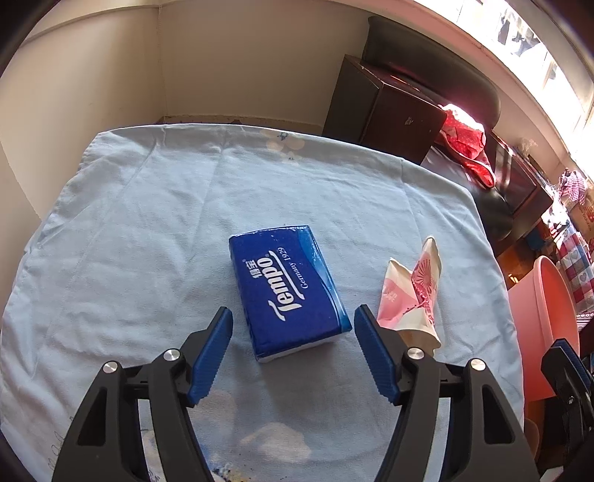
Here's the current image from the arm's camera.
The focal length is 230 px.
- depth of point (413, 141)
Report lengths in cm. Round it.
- 45 cm
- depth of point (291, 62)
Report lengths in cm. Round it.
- 82 cm
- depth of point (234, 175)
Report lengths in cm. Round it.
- 20 cm
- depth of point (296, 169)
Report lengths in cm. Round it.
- 22 cm
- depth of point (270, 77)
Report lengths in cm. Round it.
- 89 cm
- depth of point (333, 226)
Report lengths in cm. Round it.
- 19 cm
